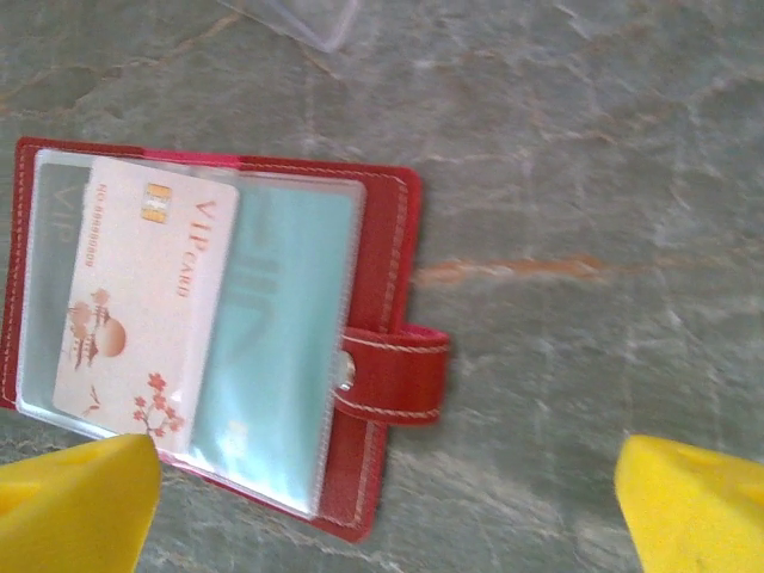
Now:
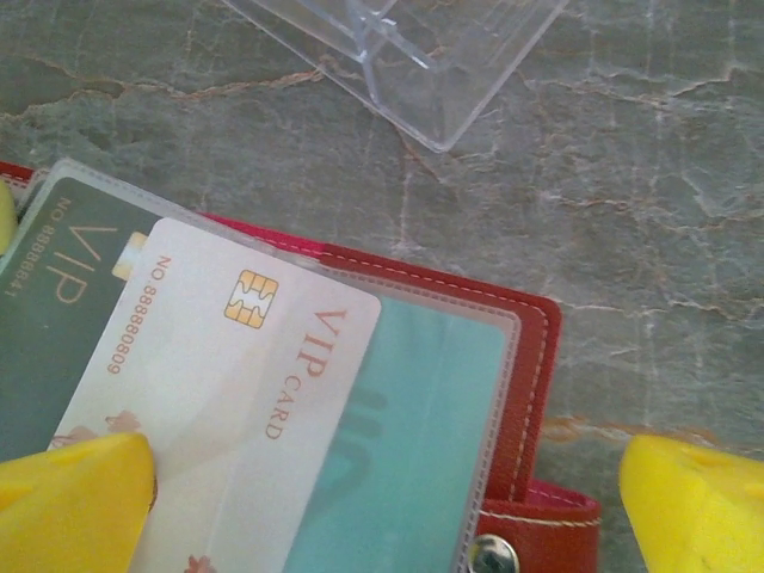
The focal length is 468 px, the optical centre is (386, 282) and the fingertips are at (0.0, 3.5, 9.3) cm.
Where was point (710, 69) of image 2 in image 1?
out of view
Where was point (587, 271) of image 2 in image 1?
[464, 125]
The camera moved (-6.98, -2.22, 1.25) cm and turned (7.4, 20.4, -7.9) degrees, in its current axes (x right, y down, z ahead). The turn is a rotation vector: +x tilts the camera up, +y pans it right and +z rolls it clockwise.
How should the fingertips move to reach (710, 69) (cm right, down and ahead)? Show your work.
In image 1: out of view, so can't triangulate
Depth ~ 12.2 cm
Right of the camera ~ 8.6 cm
Down from the camera ~ -5.6 cm
From the fingertips = (right, down, depth) - fingertips = (8.6, -5.6, 12.2) - (0.0, 3.5, 9.3) = (8.6, -9.1, 2.9) cm
Is that point where the fingertips would close? no
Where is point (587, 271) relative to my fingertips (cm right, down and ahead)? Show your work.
In image 1: (464, 125)
Lens distortion: small
Corrected for the turn = (464, 125) rotated by (-7.4, -20.4, 7.9) degrees = (312, 191)
Shift in x = 312 - 587 = -275 px
Pixels from centre = 312 - 386 = -74 px
Depth = (focal length * move right - pixels from centre * move ahead) / shift = (468 * (-6.98) - (-74) * 1.25) / (-275) = (-3266.64 - (-92.5)) / (-275) = -3174.14 / (-275) = 11.5 cm
Right of the camera = (x - centre x) * depth / focal length = (587 - 386) * 11.5 / 468 = 4.9 cm
Down from the camera = (y - centre y) * depth / focal length = (271 - 282) * 11.5 / 468 = -0.3 cm
From the fingertips = (right, down, depth) - fingertips = (4.9, -0.3, 11.5) - (0.0, 3.5, 9.3) = (4.9, -3.8, 2.2) cm
Is that point where the fingertips would close? no
